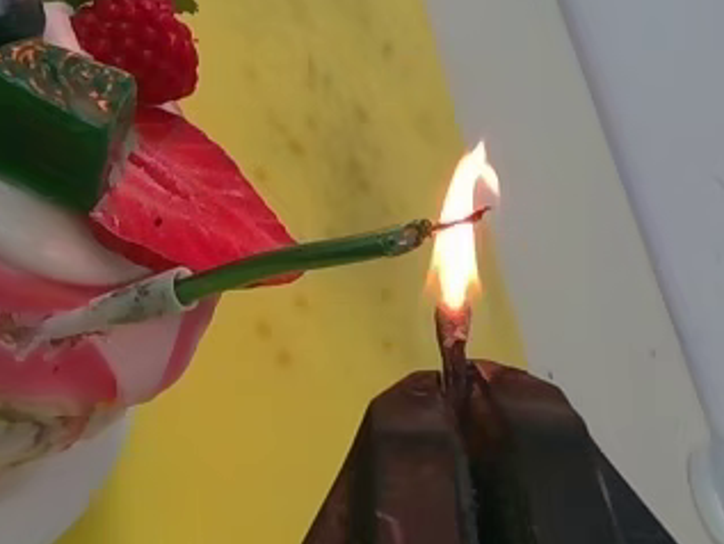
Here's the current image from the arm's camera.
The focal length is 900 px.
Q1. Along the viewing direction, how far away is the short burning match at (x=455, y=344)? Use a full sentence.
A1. The short burning match at (x=455, y=344) appears at a camera distance of 10 centimeters.

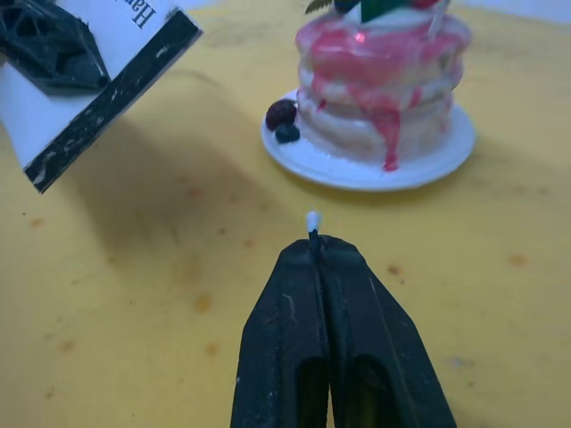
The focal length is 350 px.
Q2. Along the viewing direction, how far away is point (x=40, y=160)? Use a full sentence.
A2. Point (x=40, y=160) appears at a camera distance of 12 centimeters.

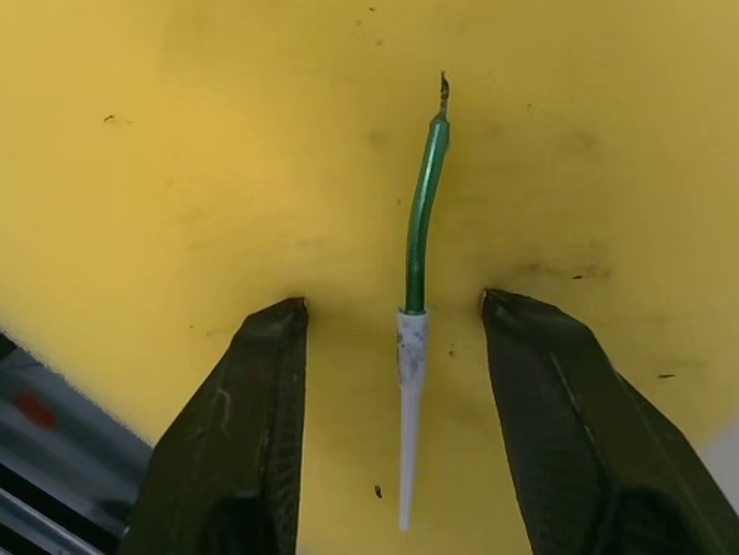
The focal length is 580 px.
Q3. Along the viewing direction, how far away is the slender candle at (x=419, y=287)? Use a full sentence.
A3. The slender candle at (x=419, y=287) appears at a camera distance of 9 centimeters.

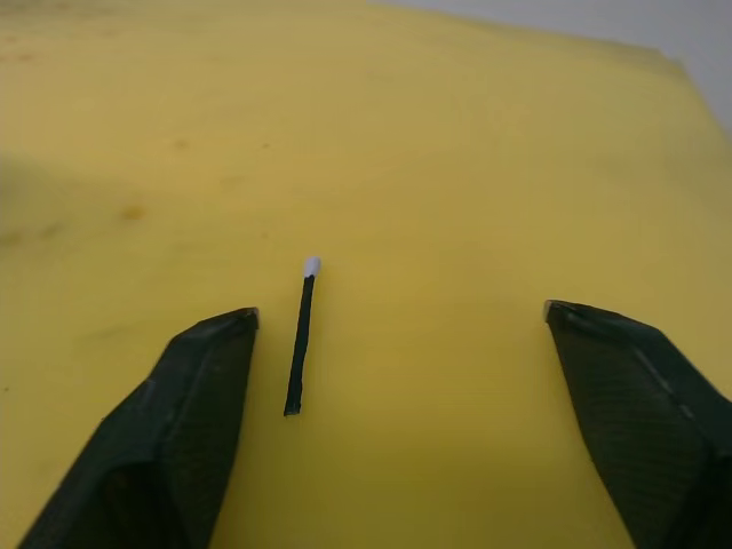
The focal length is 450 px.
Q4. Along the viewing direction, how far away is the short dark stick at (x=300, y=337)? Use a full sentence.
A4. The short dark stick at (x=300, y=337) appears at a camera distance of 10 centimeters.

